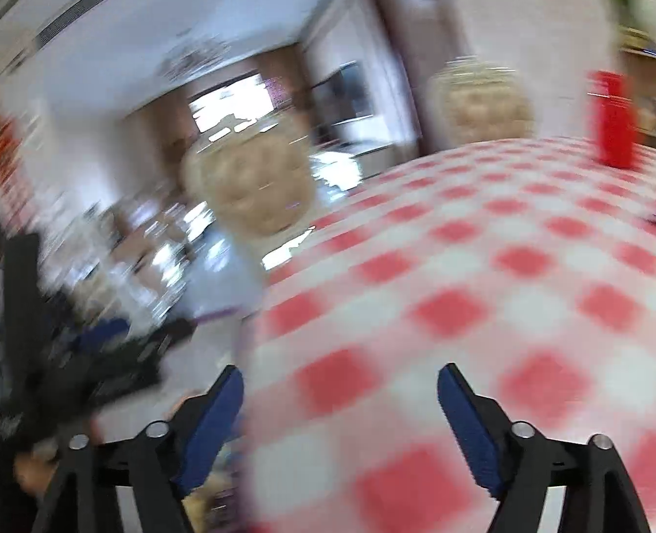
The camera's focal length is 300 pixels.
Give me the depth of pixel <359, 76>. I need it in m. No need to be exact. 2.9
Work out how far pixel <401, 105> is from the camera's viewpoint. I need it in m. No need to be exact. 2.5
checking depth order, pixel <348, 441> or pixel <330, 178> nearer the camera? pixel <348, 441>
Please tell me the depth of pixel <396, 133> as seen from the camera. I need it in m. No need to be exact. 2.8
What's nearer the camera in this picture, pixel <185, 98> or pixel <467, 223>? pixel <467, 223>
